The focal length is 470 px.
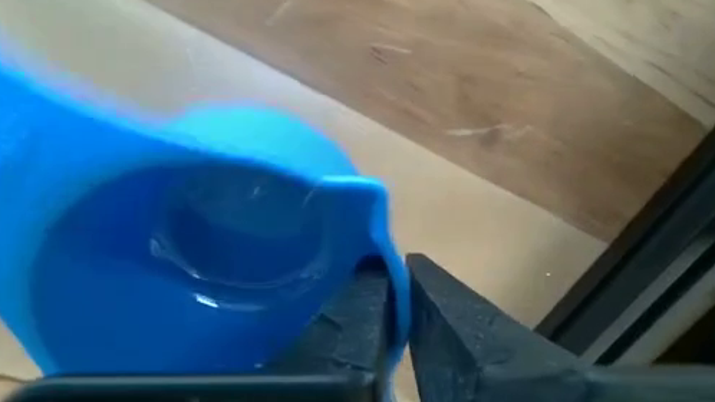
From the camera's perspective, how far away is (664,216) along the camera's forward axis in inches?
5.57

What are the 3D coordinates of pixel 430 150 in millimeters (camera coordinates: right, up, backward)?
(21, 14, -132)

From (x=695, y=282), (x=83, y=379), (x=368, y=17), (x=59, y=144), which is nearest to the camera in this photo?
(x=83, y=379)

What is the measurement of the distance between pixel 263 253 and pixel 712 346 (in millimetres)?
145

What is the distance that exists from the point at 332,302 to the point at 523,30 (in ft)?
0.283

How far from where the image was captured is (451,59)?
120mm

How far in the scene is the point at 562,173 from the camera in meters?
0.139

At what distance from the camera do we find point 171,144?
8.6 centimetres

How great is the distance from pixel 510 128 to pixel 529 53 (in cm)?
2.1

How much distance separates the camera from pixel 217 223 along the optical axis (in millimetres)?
121

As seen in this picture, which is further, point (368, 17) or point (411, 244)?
point (411, 244)

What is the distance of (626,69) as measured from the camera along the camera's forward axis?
0.125m

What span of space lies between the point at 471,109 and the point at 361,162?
34 mm

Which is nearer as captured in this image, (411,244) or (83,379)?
(83,379)

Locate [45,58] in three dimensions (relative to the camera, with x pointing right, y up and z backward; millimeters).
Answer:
(-76, 35, -111)

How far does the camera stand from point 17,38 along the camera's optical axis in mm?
109

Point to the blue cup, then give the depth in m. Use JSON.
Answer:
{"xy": [195, 264], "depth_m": 0.121}

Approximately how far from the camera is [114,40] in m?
0.111
